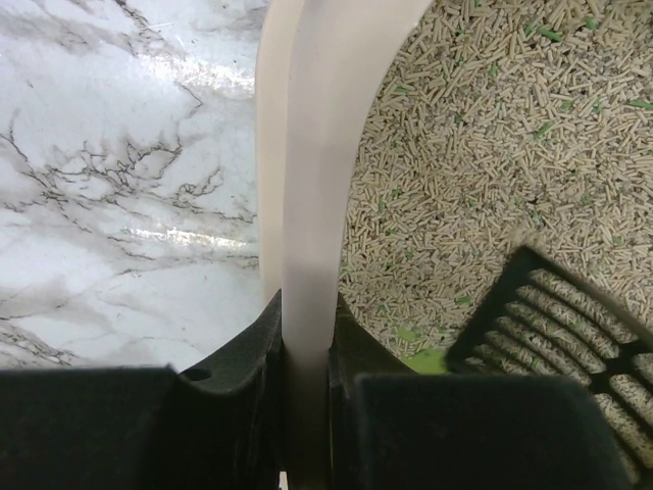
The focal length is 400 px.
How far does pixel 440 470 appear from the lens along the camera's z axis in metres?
0.03

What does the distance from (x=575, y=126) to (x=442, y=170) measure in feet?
0.22

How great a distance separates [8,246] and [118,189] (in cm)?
8.1

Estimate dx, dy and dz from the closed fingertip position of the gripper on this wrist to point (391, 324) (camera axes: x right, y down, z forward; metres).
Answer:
(0.043, 0.025, 0.087)

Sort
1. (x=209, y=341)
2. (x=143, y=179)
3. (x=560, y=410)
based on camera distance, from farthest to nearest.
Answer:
(x=209, y=341)
(x=143, y=179)
(x=560, y=410)

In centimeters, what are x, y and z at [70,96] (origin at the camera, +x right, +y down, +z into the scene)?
(-14.0, -8.3, 21.4)

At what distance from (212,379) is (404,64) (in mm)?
155

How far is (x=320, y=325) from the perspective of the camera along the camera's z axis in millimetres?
95

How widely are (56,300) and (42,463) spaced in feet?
0.87

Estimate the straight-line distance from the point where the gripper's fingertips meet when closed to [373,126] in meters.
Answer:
0.09

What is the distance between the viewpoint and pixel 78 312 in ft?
0.82

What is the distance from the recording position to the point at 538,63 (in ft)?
0.59

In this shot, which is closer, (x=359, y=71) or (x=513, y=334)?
(x=359, y=71)

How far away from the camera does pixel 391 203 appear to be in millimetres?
207

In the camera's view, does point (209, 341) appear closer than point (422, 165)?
No

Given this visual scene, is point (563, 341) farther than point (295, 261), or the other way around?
point (563, 341)

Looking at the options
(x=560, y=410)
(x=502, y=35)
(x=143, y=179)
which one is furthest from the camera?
(x=143, y=179)

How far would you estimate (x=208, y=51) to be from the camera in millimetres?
207

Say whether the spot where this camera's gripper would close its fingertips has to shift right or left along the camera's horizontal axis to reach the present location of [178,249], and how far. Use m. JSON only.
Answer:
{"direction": "left", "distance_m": 0.084}

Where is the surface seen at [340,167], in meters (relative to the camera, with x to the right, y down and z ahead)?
(0.002, -0.018, 0.086)

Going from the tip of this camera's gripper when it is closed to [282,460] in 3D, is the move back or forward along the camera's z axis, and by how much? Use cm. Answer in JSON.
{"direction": "back", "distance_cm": 4.9}

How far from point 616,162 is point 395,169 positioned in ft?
0.37

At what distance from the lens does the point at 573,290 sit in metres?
0.23

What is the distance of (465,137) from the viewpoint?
0.636 feet

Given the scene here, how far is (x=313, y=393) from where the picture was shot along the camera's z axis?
0.325 feet

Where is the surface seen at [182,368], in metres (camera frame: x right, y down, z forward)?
(-0.096, 0.077, 0.260)

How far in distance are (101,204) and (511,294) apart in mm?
243
